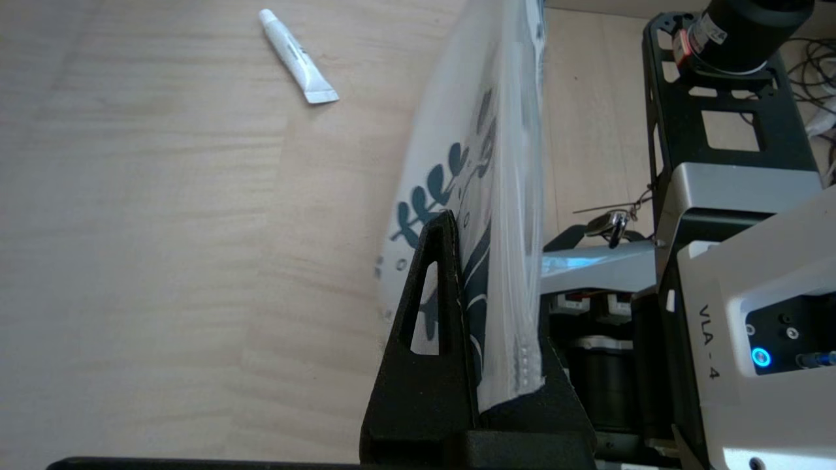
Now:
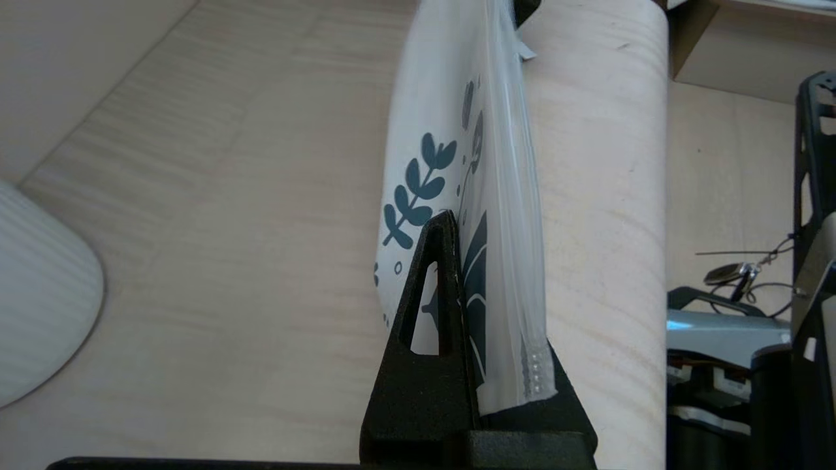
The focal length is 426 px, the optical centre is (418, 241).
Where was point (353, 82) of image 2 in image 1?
[130, 150]
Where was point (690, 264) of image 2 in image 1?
[578, 192]
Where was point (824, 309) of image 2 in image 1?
[679, 259]
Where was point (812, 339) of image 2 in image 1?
[672, 291]
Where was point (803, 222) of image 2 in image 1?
[657, 172]
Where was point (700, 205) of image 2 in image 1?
[582, 133]
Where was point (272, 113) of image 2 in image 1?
[23, 215]
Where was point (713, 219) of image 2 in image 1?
[595, 144]
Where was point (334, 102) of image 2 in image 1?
[108, 184]
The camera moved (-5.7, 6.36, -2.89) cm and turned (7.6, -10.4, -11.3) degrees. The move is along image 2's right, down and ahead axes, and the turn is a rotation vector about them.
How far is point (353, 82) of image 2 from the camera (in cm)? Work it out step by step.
In image 1: (130, 150)
Lens distortion: small
Corrected for the turn = (130, 150) rotated by (-7.6, 10.4, 11.3) degrees = (251, 172)
Parallax in x = 251 − 353 = -102 px
Pixels from centre = 251 − 418 = -167 px
Depth = (focal length × move right − pixels from centre × move ahead) / parallax = (426 × (-5.7) − (-167) × (-2.89)) / (-102) = (-2428.2 − 482.63) / (-102) = -2910.83 / (-102) = 28.5 cm
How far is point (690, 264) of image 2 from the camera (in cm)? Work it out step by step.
In image 1: (578, 192)
Lens distortion: small
Corrected for the turn = (578, 192) rotated by (-7.6, 10.4, 11.3) degrees = (675, 290)
Parallax in y = 290 − 264 = 26 px
Pixels from centre = 290 − 241 = 49 px
Depth = (focal length × move down − pixels from centre × move ahead) / parallax = (426 × 6.36 − 49 × (-2.89)) / 26 = (2709.36 − (-141.61)) / 26 = 2850.97 / 26 = 109.7 cm
